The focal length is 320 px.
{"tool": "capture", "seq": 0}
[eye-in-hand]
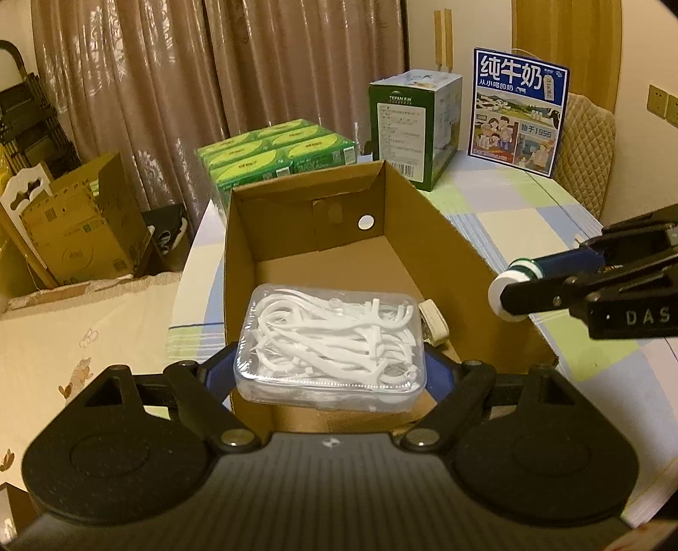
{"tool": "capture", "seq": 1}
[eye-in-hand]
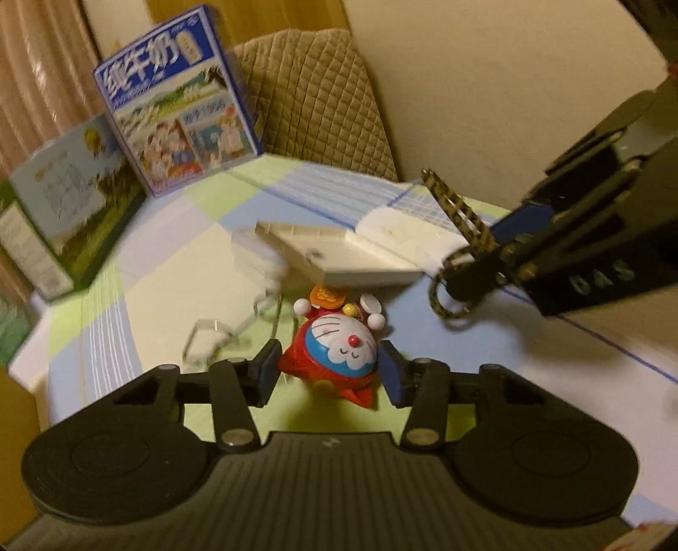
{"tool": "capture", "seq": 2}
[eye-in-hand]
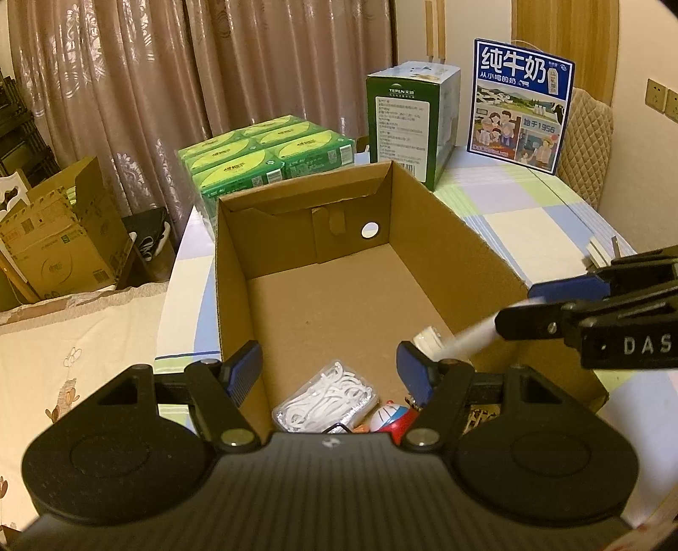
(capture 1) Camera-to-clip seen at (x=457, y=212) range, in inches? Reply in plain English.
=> Measured from the camera, the clip seen at (x=457, y=212) is 5.6 inches away.
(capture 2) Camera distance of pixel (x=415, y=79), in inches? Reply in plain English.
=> Relative to the camera, pixel (x=415, y=79) sits at a depth of 16.6 inches.
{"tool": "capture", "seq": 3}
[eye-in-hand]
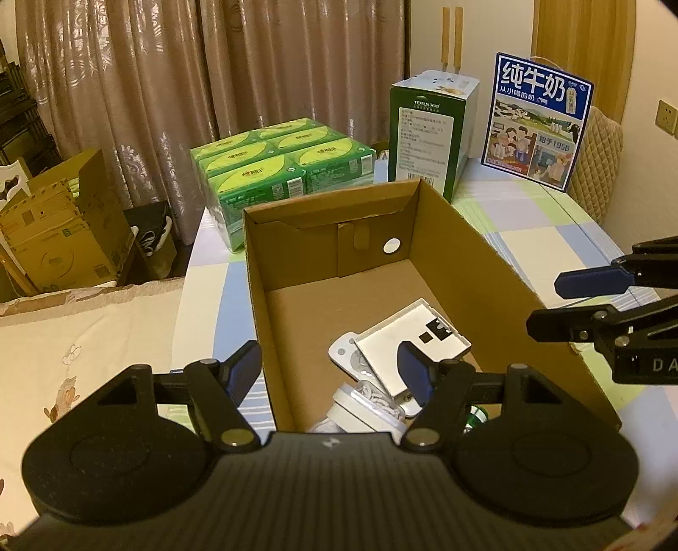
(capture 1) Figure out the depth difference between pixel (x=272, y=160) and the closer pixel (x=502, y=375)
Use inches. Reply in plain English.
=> How much farther pixel (x=272, y=160) is than pixel (x=502, y=375) from the camera: 15.0 inches.
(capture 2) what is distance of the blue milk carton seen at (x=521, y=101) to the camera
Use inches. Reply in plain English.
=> The camera sees the blue milk carton seen at (x=521, y=101) at a depth of 20.6 inches.
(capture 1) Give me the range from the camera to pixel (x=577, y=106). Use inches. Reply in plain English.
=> Looking through the camera, pixel (x=577, y=106) is about 17.0 inches away.
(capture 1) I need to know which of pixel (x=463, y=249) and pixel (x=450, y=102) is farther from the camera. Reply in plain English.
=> For pixel (x=463, y=249) versus pixel (x=450, y=102), the deeper object is pixel (x=450, y=102).
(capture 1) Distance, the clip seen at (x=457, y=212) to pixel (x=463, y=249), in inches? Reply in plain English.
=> The estimated distance from pixel (x=463, y=249) to the clip seen at (x=457, y=212) is 0.8 inches.
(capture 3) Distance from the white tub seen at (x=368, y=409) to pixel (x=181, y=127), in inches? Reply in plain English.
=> distance from pixel (x=181, y=127) to the white tub seen at (x=368, y=409) is roughly 58.7 inches
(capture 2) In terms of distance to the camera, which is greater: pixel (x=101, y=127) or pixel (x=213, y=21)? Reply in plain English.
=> Between pixel (x=101, y=127) and pixel (x=213, y=21), the greater distance from the camera belongs to pixel (x=101, y=127).
